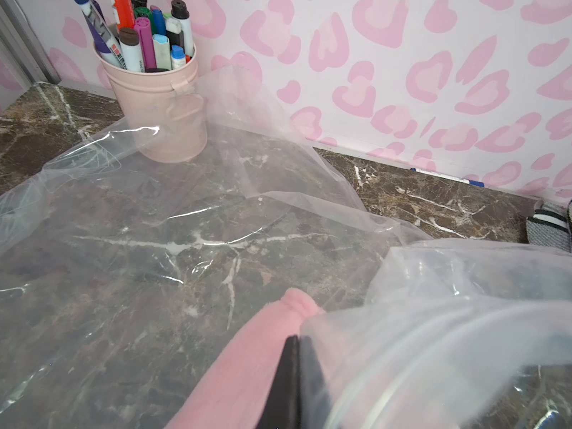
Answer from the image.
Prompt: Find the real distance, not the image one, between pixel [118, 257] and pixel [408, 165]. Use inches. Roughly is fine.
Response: roughly 18in

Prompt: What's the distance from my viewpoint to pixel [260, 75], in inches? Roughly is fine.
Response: roughly 14in

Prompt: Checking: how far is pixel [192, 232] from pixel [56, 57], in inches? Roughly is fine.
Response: roughly 14in

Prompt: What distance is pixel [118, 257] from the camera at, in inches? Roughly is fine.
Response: roughly 10in

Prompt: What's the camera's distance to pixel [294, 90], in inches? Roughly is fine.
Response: roughly 14in

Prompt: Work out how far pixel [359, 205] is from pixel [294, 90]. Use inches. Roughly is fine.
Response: roughly 7in

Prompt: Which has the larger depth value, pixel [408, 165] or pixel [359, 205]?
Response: pixel [408, 165]

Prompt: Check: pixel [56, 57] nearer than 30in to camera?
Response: yes

